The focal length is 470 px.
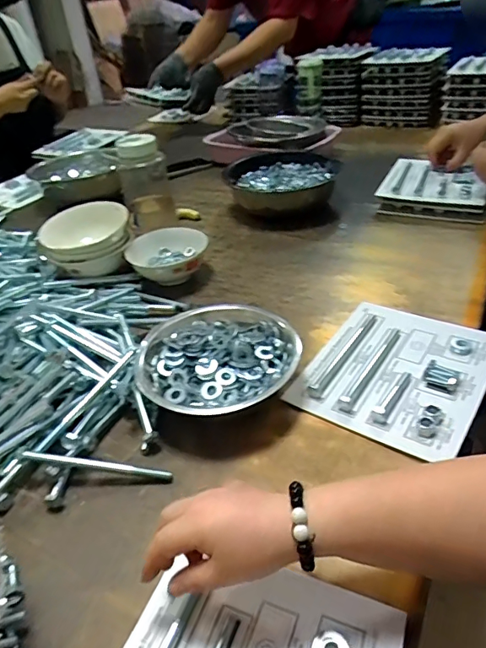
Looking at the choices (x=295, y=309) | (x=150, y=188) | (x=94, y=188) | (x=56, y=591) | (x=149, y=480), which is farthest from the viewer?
(x=94, y=188)

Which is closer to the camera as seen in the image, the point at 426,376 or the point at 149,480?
the point at 149,480

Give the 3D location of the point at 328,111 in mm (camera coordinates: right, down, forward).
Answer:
(273, -677, 1502)

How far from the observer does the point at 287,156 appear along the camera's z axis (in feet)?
3.470

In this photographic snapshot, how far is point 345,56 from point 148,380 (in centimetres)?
141.7

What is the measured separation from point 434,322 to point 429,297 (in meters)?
0.080

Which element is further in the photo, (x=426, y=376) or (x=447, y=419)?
(x=426, y=376)

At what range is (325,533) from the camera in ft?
1.007

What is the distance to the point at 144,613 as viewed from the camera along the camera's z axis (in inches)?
14.68

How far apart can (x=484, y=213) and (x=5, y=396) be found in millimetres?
830

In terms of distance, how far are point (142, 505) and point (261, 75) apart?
1297 millimetres

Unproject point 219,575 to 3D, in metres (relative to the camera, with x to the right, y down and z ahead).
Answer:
(-0.016, 0.170, 0.318)

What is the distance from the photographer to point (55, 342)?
58.3 cm

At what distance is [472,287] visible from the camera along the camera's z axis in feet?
2.254

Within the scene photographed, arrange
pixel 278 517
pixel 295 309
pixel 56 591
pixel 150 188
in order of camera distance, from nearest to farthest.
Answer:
pixel 278 517 < pixel 56 591 < pixel 295 309 < pixel 150 188

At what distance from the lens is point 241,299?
2.381 ft

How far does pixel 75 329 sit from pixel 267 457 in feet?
1.000

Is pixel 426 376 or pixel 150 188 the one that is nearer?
pixel 426 376

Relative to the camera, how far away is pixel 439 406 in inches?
19.95

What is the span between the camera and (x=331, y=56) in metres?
1.550

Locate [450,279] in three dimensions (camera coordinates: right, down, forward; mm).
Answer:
(315, -67, 713)

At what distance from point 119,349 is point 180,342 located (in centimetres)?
8.6

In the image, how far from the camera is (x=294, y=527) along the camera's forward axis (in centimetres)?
31.1
